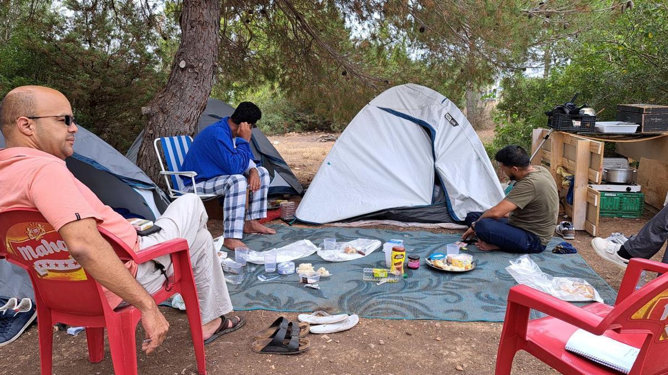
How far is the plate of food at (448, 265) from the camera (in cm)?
360.4
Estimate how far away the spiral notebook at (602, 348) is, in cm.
163.0
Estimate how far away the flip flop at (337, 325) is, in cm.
273.0
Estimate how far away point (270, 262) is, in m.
3.59
